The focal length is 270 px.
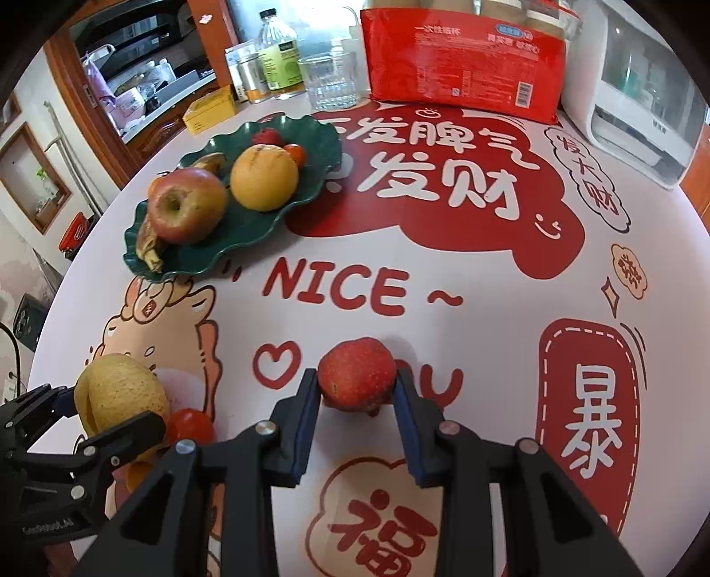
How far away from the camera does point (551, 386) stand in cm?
11.9

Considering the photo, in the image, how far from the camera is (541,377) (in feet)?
0.403

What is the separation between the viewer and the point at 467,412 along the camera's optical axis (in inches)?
4.81

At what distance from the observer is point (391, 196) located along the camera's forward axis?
0.202 m

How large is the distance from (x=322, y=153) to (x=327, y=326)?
160 mm

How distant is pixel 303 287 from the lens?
6.70 inches

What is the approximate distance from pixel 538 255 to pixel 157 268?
0.934ft

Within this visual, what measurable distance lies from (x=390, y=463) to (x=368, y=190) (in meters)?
0.195

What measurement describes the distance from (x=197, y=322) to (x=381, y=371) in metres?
0.138

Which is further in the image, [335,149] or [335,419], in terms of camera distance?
[335,149]

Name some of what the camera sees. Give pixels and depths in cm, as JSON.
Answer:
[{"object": "cherry tomato", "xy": [191, 425], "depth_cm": 11.5}, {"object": "small red fruit", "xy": [356, 379], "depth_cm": 10.5}]

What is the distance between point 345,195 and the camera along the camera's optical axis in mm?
209

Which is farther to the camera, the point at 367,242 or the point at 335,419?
the point at 367,242

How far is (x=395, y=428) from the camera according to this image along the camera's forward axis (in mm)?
124

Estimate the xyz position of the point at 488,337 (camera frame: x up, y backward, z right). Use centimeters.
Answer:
(-1.8, -13.9, 7.5)

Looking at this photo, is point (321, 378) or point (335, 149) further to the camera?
point (335, 149)

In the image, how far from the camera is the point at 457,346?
14.0 cm

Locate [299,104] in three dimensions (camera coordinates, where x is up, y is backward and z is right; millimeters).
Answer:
(333, -353, -94)
